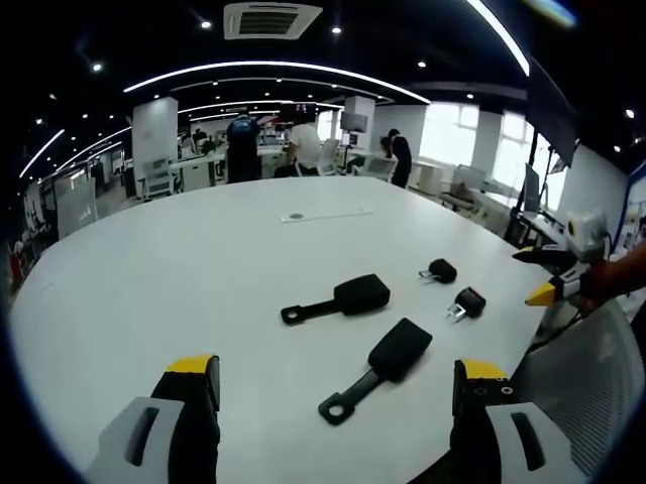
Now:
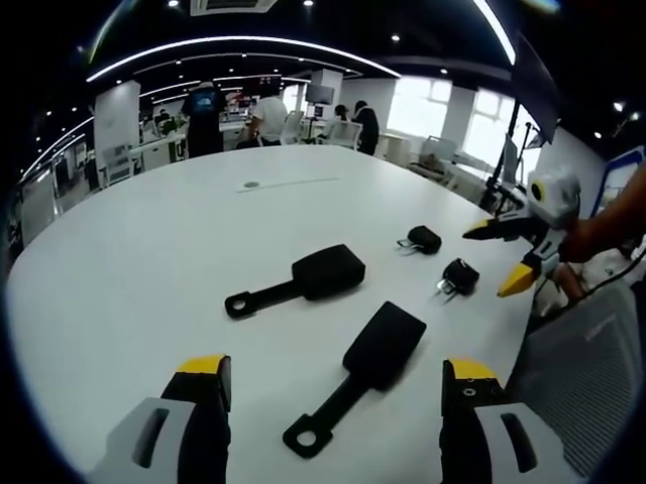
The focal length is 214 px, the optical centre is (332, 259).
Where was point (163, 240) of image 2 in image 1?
[221, 258]
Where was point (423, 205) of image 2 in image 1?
[449, 238]
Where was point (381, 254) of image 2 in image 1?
[404, 282]
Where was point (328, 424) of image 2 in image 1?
[353, 401]
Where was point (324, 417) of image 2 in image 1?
[350, 397]
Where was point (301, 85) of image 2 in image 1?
[335, 111]
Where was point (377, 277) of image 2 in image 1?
[399, 301]
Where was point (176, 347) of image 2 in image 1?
[238, 342]
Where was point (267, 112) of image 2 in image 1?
[303, 139]
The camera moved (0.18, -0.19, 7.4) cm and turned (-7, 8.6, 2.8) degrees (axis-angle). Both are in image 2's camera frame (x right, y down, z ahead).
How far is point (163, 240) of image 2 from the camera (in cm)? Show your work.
Match in image 1: (221, 258)
Lens distortion: too large to triangulate
Depth: about 26.4 cm
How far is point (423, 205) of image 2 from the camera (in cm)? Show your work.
Match in image 1: (449, 238)
Lens distortion: too large to triangulate
Depth: about 52.5 cm
